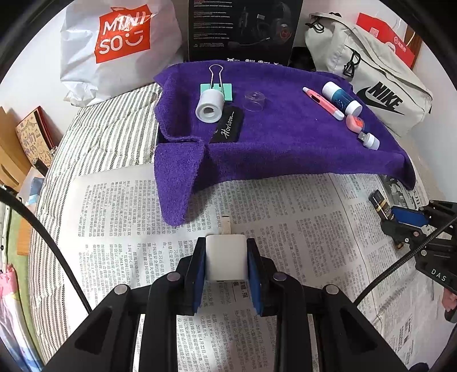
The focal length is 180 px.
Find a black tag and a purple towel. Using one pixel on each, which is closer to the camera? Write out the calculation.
Black tag: pixel (229, 126), depth ≈ 16.5 cm
Purple towel: pixel (285, 143), depth ≈ 12.9 cm
Comparison: 12.9 < 16.5
Closer: purple towel
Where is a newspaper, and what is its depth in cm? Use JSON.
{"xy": [300, 228], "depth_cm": 13.6}
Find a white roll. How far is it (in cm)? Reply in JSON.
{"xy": [209, 104], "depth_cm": 16.3}
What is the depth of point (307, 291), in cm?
6.9
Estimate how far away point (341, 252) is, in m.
0.126
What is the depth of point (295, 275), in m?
0.117
